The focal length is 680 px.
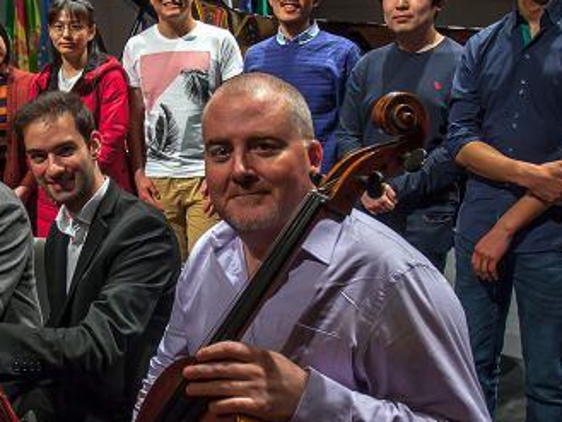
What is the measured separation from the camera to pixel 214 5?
5112mm

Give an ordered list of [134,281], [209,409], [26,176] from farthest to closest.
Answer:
[26,176] > [134,281] > [209,409]

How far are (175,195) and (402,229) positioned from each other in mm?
986

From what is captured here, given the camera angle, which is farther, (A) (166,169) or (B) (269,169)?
(A) (166,169)

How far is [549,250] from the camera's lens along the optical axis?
6.03 ft

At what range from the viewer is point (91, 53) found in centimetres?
306

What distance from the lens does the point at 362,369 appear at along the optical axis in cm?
106

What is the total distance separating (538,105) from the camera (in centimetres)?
184

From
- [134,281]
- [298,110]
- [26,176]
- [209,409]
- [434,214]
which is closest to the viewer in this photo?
[209,409]

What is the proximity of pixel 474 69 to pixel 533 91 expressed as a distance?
0.63ft

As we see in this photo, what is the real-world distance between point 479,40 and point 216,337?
136 centimetres

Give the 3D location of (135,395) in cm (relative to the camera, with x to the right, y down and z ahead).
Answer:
(-37, 47, 170)

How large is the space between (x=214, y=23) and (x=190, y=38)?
2229 mm

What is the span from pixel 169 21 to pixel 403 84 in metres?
1.08

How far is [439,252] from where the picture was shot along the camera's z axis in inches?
95.7

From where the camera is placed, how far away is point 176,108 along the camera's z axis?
285 centimetres

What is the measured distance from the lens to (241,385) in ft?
2.89

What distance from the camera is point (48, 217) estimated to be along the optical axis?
2.66 m

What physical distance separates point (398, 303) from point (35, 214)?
2.21 meters

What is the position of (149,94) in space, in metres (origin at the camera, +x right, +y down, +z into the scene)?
(-0.57, -0.50, 2.91)

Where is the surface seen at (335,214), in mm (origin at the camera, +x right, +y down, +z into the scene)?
(78, 5, 1010)

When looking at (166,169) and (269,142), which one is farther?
(166,169)

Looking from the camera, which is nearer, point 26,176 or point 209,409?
point 209,409
